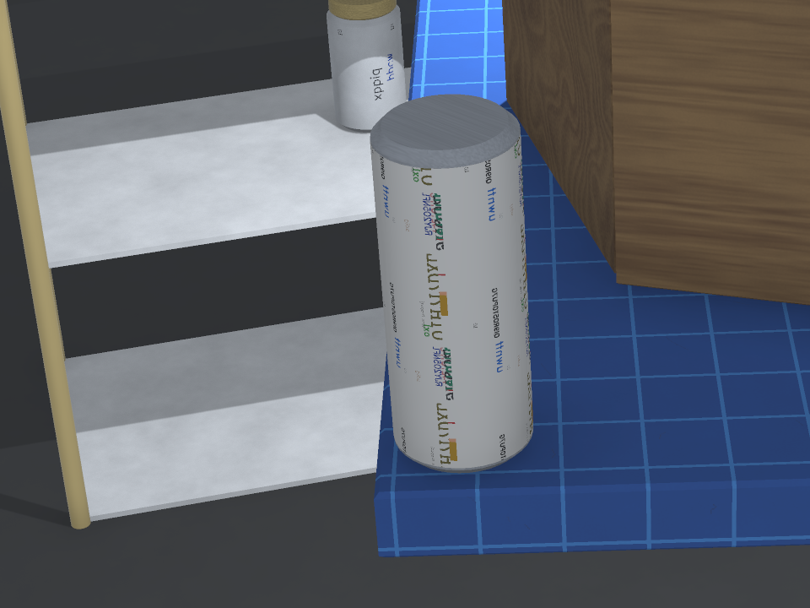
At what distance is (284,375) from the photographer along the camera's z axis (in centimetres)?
227.6

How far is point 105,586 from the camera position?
6.565ft

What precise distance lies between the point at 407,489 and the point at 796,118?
21.3cm

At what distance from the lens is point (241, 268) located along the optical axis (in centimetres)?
248.3

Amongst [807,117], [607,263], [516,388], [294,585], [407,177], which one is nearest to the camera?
[407,177]

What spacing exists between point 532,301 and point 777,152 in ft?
0.402

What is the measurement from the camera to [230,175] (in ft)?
6.799

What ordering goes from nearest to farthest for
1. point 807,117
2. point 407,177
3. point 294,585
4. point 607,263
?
point 407,177, point 807,117, point 607,263, point 294,585

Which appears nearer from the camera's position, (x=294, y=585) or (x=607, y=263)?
(x=607, y=263)

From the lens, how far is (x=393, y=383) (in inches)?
33.04

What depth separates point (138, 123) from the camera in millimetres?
2180

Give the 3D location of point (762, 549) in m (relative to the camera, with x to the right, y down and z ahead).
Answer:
(0.313, 0.215, 1.986)

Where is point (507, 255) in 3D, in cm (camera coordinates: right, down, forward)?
(3.6, -1.7, 80.3)

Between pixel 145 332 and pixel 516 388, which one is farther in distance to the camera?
pixel 145 332

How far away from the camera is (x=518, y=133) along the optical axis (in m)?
0.793

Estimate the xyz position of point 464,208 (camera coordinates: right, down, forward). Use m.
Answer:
(0.021, -0.033, 0.784)

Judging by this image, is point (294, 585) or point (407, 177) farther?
point (294, 585)

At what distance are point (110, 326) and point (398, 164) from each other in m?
1.643

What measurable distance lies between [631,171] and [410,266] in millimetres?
158

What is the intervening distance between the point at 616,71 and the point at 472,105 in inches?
4.60

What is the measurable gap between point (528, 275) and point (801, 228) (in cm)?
12.2

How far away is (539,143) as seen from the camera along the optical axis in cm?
106.5

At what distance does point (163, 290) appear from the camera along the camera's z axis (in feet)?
8.049
